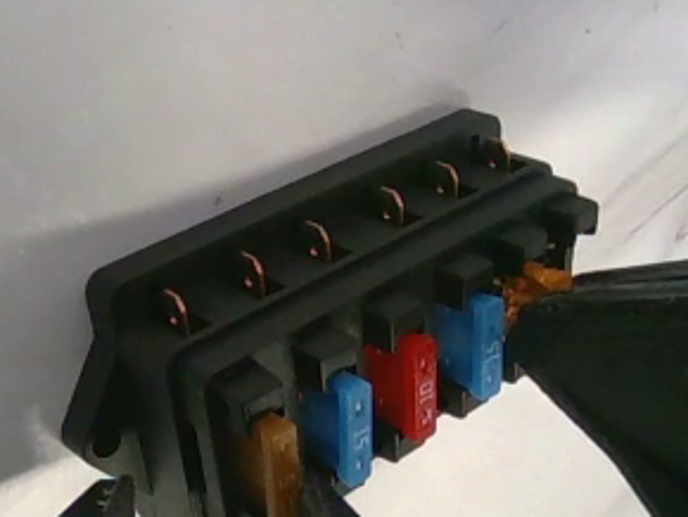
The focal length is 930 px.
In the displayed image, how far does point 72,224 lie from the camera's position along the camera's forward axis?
0.471ft

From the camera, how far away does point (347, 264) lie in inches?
6.27

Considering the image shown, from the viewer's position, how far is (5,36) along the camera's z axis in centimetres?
12.8

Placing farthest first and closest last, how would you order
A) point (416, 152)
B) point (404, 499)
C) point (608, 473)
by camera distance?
point (608, 473) → point (404, 499) → point (416, 152)

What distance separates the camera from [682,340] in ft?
0.476

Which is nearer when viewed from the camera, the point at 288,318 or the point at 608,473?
the point at 288,318

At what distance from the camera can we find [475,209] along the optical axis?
17.9 cm

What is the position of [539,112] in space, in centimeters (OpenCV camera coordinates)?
(4.3, -3.2, 22.2)

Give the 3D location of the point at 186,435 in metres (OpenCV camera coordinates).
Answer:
(-0.025, 0.028, 0.143)

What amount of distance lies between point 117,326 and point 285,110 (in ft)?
0.164

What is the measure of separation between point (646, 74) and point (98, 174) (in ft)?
0.512

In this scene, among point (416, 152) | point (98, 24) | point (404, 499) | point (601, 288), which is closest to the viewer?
point (98, 24)

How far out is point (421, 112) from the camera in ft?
0.636

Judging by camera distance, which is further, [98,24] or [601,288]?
[601,288]

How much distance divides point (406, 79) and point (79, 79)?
2.83 inches

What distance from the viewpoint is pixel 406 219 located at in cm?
17.5

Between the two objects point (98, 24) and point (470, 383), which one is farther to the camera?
point (470, 383)

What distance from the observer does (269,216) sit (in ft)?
0.534

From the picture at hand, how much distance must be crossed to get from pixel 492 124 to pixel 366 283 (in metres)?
0.058

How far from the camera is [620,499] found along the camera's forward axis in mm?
324

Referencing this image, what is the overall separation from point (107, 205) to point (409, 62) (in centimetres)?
7.0

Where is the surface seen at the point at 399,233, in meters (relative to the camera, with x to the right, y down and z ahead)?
(0.009, -0.004, 0.168)
